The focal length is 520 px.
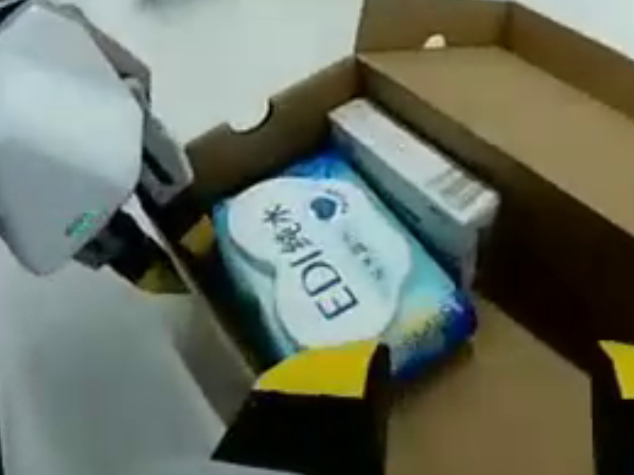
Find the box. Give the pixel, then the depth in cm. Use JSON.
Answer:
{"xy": [632, 182], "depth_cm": 22.6}

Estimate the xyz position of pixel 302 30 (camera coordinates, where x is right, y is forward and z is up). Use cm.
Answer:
(-2.2, 50.8, 21.0)

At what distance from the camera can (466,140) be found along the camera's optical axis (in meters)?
0.249

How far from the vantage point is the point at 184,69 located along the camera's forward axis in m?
0.492

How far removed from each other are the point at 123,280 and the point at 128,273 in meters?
0.088

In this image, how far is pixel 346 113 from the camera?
304 millimetres

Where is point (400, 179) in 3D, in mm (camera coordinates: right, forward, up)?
(44, 271, 31)

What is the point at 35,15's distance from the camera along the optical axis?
144 mm

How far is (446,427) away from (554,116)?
19.0 cm

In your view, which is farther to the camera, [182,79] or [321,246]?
[182,79]

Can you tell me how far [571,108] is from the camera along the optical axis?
29.4 cm

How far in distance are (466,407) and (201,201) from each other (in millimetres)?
179

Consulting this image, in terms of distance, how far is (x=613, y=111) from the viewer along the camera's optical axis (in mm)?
304

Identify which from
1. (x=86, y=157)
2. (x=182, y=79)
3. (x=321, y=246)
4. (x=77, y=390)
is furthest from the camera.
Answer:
(x=182, y=79)

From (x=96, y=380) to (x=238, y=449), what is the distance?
25.1cm

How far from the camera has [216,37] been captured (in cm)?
52.6

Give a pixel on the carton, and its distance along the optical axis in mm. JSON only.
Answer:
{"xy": [412, 175], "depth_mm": 265}

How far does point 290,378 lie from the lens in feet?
0.336

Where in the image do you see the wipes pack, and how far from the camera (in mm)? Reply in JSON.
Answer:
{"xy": [334, 265], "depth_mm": 245}

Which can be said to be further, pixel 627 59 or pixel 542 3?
pixel 542 3
